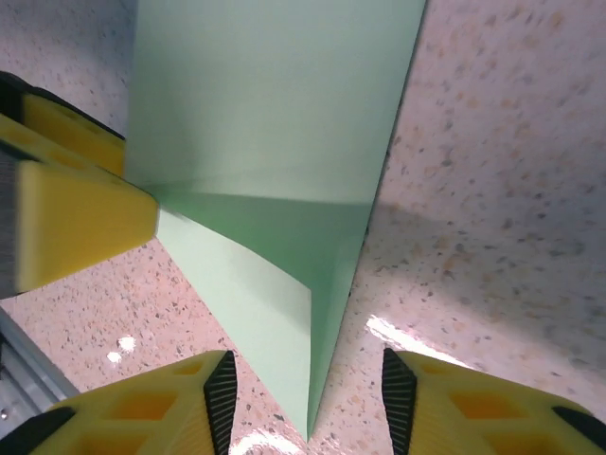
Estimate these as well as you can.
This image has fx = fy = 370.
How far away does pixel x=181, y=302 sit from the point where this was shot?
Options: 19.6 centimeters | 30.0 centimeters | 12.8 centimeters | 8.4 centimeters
19.6 centimeters
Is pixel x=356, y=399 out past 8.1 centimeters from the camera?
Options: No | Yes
Yes
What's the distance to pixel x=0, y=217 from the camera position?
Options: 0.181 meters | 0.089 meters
0.089 meters
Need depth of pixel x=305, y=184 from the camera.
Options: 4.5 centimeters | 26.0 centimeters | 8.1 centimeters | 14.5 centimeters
14.5 centimeters
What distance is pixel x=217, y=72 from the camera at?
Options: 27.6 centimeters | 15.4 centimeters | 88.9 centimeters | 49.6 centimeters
15.4 centimeters
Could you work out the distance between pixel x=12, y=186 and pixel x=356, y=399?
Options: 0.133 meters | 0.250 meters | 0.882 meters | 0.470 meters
0.133 meters
